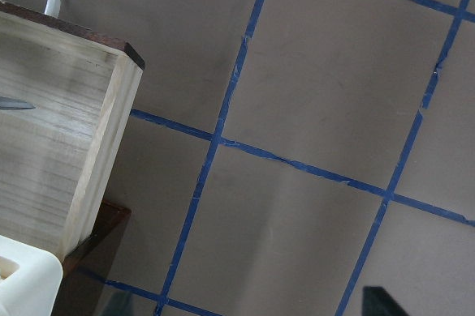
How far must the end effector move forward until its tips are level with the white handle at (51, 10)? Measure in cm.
~20.2 cm
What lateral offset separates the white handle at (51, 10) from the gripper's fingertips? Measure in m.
Left: 0.164 m
